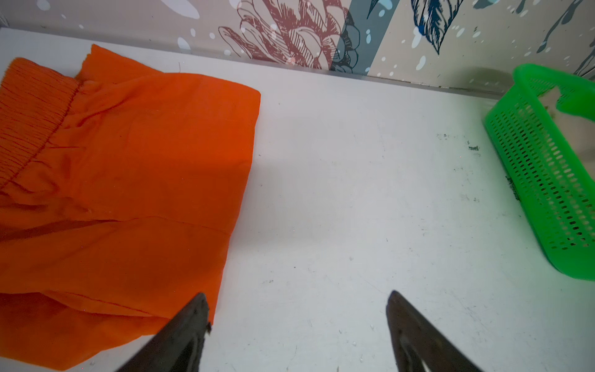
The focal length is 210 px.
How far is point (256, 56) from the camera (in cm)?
40.7
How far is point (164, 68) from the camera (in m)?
0.325
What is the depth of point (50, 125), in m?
0.218
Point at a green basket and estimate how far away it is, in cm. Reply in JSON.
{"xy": [527, 127], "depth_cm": 35.5}
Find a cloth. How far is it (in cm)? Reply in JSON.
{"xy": [127, 143], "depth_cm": 23.7}
